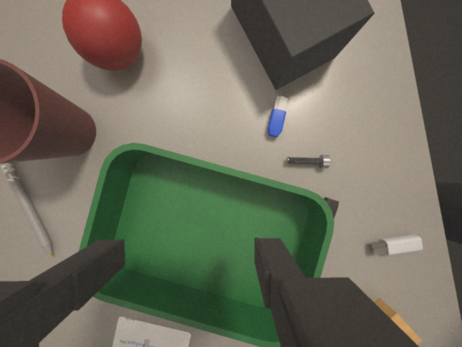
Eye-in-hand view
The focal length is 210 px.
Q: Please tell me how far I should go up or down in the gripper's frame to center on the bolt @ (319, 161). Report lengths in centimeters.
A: Estimate: 5.3 centimetres up.
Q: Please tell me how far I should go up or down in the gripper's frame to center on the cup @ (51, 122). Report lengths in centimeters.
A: Estimate: 8.5 centimetres up.
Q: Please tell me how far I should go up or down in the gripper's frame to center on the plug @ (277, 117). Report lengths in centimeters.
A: Estimate: 10.0 centimetres up.
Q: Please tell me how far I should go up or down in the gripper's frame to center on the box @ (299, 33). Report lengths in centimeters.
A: Estimate: 15.6 centimetres up.
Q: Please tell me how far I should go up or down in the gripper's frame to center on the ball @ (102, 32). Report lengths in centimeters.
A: Estimate: 16.4 centimetres up.
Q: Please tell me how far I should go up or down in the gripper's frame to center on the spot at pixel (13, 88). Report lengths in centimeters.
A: Estimate: 11.9 centimetres up.
